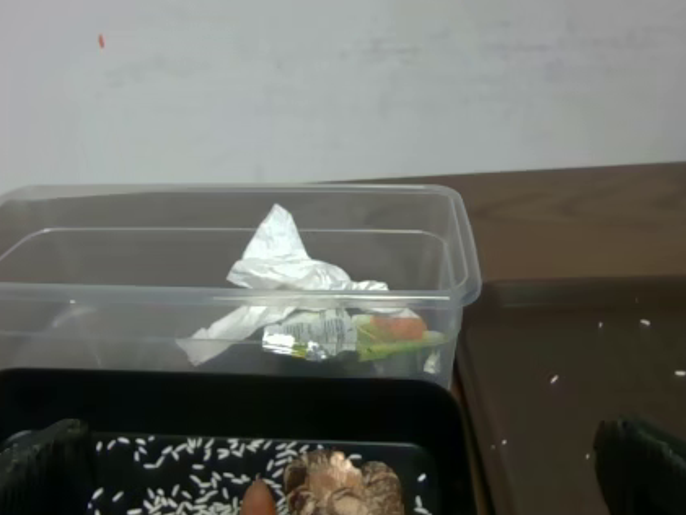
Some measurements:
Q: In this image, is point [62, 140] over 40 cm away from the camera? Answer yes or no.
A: Yes
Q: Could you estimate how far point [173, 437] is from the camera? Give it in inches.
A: Point [173, 437] sits about 11.8 in away.
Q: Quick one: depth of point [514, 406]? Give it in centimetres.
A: Maybe 31.2 cm.
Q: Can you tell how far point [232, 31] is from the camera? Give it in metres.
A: Maybe 0.536 m.
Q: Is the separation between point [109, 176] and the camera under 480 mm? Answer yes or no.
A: No
